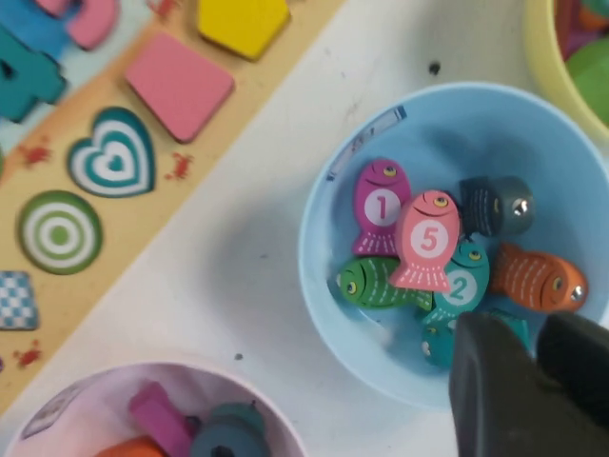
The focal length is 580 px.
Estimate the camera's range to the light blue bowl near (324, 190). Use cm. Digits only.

21.5

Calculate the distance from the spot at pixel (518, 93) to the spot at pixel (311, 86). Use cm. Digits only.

8.2

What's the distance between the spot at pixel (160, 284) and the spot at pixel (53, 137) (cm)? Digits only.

7.3

